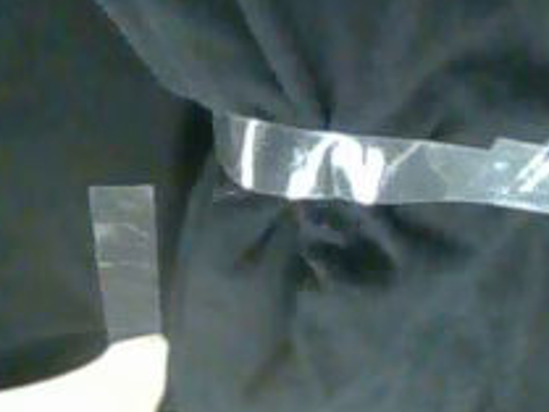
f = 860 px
The distance between the lens and the spot at [161, 347] is 26.9 centimeters.
The spot at [214, 289] is at a depth of 16.0 centimeters.
The Euclidean distance from the spot at [214, 289] to the spot at [508, 153] measures 5.9 centimeters.
The estimated depth of the spot at [124, 177] from the camera is 16.8 centimeters.
